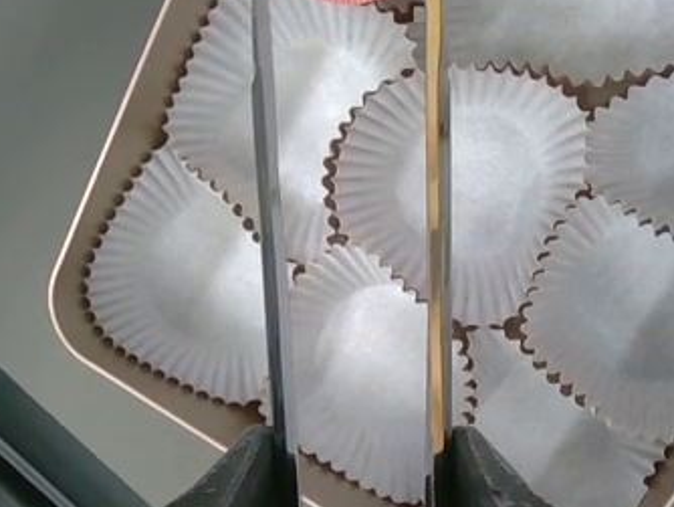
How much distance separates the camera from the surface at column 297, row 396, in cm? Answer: 25.2 cm
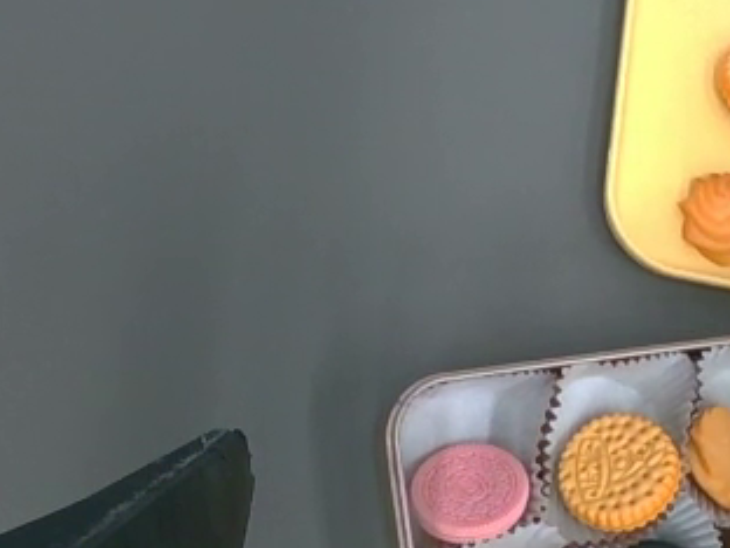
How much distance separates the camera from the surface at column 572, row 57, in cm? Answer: 40.5 cm
